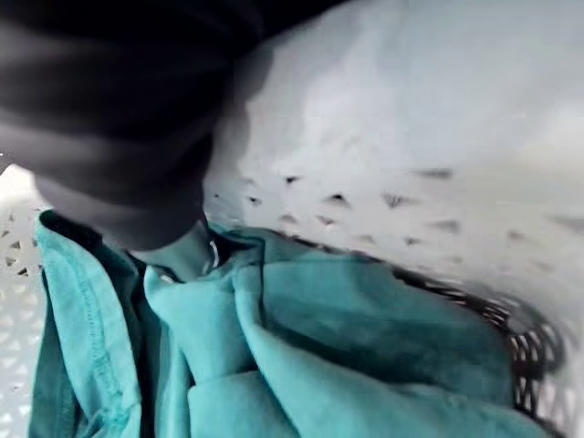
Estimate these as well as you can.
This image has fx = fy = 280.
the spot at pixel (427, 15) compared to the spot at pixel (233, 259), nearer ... The spot at pixel (427, 15).
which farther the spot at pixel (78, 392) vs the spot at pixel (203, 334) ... The spot at pixel (78, 392).
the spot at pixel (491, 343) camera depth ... 0.085 meters.
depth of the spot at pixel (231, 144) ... 0.079 meters.
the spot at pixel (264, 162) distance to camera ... 0.081 meters.
